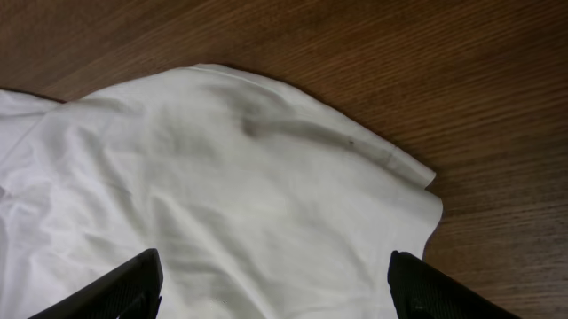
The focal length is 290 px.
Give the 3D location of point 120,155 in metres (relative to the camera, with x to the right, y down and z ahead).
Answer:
(-0.128, -0.002, 0.228)

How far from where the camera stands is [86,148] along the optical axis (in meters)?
0.24

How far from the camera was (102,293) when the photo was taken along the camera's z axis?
6.4 cm

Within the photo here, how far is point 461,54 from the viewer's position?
153mm

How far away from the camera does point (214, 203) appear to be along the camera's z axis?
0.686 ft

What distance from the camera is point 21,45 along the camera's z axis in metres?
0.24

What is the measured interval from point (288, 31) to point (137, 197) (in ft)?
0.56

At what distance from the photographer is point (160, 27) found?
20.4cm

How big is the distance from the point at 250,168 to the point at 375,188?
0.08m

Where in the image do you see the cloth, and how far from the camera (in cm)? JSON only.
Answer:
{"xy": [222, 177], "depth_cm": 20.4}

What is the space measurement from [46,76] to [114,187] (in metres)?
0.11

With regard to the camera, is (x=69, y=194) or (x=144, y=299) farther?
(x=69, y=194)

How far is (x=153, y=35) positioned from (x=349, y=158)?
6.40 inches

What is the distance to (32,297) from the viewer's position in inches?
11.05

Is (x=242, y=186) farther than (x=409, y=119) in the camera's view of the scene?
Yes

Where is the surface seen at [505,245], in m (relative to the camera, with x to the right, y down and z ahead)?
(0.125, 0.049, 0.159)

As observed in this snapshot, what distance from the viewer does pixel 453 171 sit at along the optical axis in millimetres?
162

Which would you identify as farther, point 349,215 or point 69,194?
point 69,194
